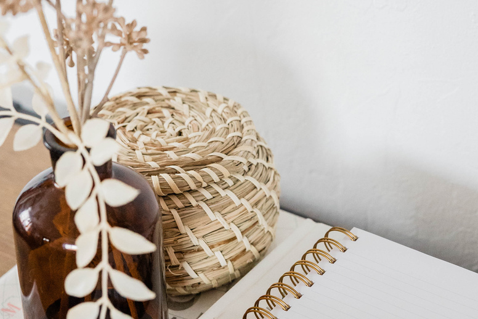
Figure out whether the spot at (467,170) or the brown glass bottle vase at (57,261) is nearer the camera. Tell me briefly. The brown glass bottle vase at (57,261), by the look of it.
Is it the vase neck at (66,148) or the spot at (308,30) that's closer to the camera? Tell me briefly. The closer one is the vase neck at (66,148).
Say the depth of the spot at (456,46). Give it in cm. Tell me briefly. 81 centimeters from the camera.
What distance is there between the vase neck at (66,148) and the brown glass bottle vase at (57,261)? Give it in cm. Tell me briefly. Roughly 7 centimeters in a straight line.
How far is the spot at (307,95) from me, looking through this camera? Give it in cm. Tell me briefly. It's about 89 centimeters away.
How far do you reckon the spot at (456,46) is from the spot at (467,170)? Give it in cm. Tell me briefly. Around 9 centimeters, point to point.
